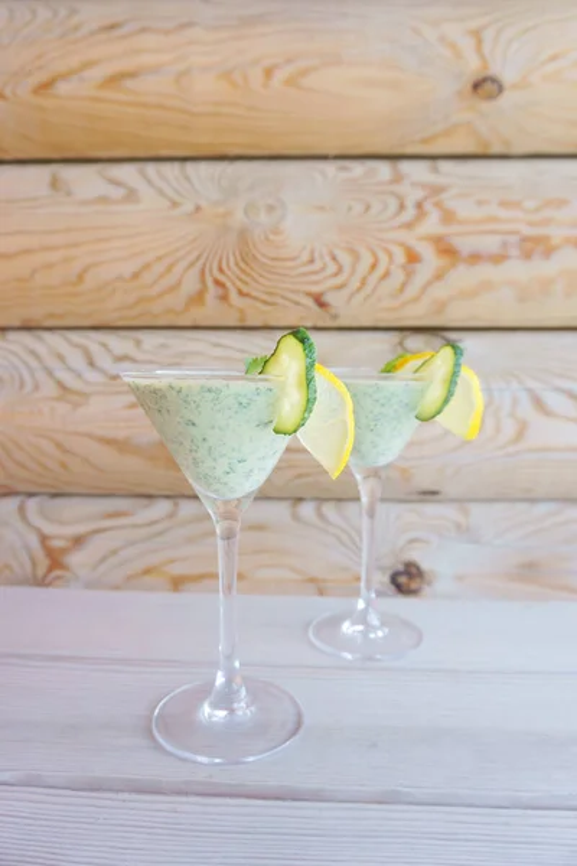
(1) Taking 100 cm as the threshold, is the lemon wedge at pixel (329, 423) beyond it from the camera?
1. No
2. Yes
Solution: 1
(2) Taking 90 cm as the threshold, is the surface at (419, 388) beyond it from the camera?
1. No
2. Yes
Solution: 1
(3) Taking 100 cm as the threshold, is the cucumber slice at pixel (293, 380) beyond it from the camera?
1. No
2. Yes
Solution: 1
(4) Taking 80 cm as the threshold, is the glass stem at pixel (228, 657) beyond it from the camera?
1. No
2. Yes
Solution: 1
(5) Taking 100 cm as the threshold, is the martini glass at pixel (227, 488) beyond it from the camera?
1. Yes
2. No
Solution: 2
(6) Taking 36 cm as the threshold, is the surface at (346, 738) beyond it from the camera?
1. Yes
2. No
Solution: 1
